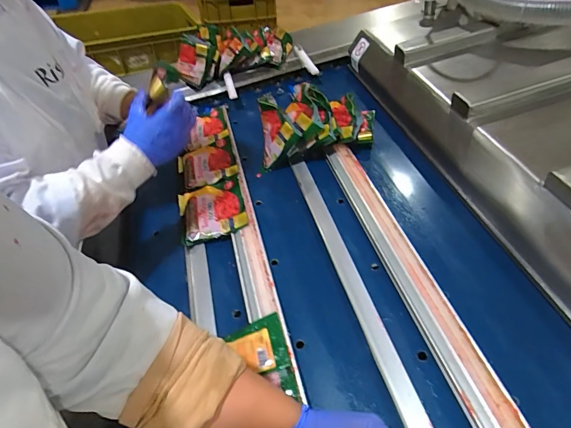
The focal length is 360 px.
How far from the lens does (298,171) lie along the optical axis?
78.6cm

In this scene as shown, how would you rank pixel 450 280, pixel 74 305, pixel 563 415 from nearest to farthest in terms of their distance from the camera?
pixel 74 305 → pixel 563 415 → pixel 450 280

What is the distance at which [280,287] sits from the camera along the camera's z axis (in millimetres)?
636

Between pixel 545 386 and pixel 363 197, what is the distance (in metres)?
0.396

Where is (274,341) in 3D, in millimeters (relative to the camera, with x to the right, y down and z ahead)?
(-15, 183, 527)

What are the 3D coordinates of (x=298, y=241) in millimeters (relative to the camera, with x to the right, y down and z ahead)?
(25, 51, 682)

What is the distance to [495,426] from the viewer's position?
1.333 feet

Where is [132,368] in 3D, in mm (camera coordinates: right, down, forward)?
(-137, 139, 339)

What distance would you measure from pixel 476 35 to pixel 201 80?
72.9 centimetres

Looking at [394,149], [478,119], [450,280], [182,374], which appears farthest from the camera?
[394,149]

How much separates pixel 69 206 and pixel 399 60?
2.482 feet

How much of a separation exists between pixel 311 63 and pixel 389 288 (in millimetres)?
704

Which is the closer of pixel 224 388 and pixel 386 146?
pixel 224 388

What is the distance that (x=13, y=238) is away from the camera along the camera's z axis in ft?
0.869

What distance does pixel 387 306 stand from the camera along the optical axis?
21.64 inches

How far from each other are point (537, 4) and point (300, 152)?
61.0 cm

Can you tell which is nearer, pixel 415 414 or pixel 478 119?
pixel 415 414

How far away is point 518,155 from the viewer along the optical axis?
589mm

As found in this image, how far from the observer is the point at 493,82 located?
0.743m

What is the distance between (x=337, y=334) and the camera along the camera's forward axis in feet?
1.755

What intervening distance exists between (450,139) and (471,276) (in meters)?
0.289

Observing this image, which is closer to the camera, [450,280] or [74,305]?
[74,305]

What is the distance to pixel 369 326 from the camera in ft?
1.751
